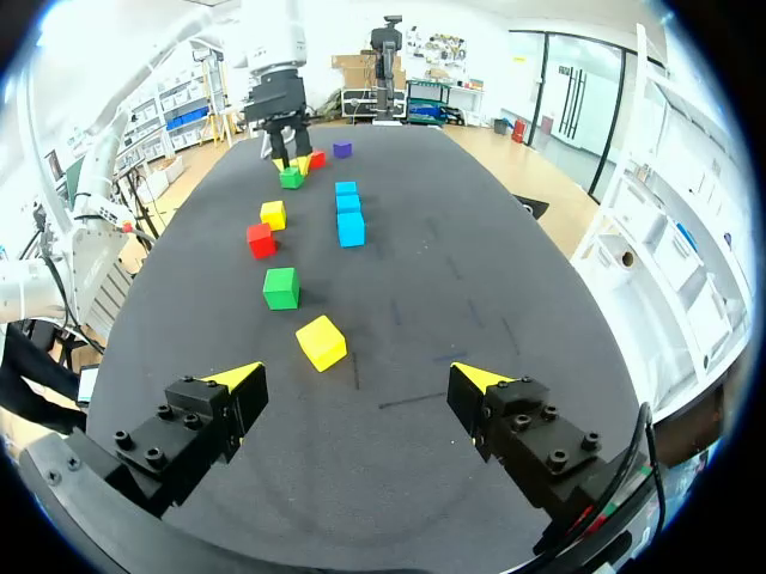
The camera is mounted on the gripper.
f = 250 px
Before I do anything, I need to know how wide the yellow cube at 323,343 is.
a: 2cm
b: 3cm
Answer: b: 3cm
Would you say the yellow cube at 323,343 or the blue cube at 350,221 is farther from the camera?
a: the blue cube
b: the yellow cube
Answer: a: the blue cube
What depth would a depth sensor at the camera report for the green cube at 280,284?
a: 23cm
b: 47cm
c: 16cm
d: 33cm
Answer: a: 23cm
